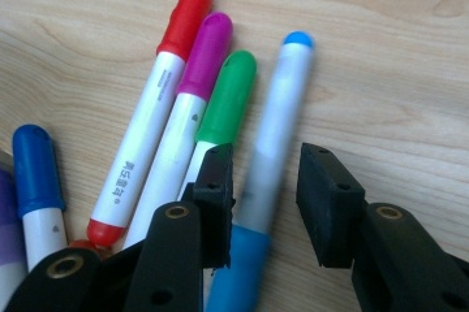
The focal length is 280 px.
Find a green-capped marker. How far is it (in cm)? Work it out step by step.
Position in the image: (222, 120)
Opposite edges: (203, 120), (236, 132)
Apparent size = √((236 - 203)² + (132 - 120)²) = 35 px
Physical size ≈ 1.5 cm
Depth = focal length × physical size / apparent size = 280 × 1.5 / 35 = 12.0 cm
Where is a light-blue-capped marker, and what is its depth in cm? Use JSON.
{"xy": [233, 295], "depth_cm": 9.9}
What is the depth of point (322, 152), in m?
0.09
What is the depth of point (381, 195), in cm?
11.2
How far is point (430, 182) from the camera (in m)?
0.11
